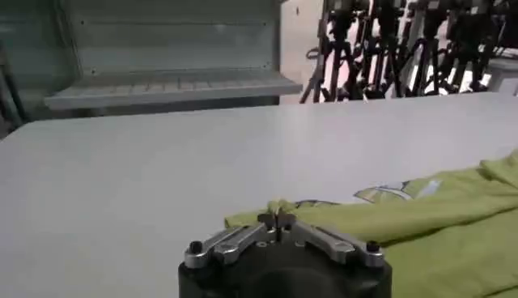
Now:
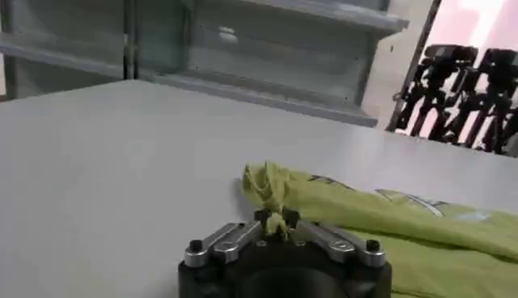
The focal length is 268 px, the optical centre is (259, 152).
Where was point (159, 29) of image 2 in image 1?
[28, 38]
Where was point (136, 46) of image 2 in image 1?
[6, 69]
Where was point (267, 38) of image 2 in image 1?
[165, 21]
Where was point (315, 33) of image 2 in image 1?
[215, 6]
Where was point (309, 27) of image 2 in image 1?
[207, 0]
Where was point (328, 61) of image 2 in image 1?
[236, 33]
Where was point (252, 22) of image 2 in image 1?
[143, 5]
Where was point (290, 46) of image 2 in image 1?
[193, 25]
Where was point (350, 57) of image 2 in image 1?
[256, 25]
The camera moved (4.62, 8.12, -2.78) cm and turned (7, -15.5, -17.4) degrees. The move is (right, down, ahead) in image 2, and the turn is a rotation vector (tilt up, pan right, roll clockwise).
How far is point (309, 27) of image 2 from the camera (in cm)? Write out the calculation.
Same point in image 1: (207, 0)
Lens distortion: small
With the camera's turn undone = (207, 0) rotated by (-7, 15.5, 17.4) degrees = (321, 42)
Parallax in y = 42 − 27 = 15 px
Pixels from centre = 42 − 152 = -110 px
Depth = (focal length × move down − pixels from centre × move ahead) / parallax = (268 × 8.12 − (-110) × (-2.78)) / 15 = (2176.16 − 305.8) / 15 = 1870.36 / 15 = 124.7 cm
